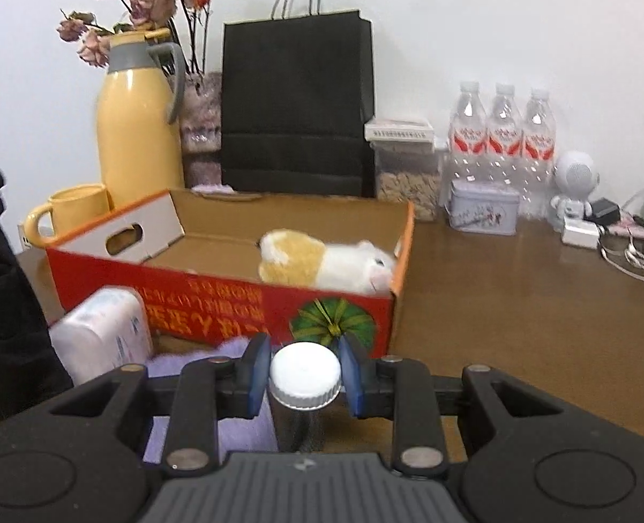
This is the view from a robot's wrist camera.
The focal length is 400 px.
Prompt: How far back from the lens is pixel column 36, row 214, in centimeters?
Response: 45.7 cm

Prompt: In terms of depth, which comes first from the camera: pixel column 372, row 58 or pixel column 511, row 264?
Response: pixel column 511, row 264

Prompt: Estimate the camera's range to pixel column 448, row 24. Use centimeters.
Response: 57.3 cm

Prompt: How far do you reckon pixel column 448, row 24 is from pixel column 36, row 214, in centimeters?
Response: 71.7 cm

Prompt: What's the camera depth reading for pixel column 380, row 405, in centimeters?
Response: 9.1 cm

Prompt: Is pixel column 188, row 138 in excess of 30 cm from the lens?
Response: yes

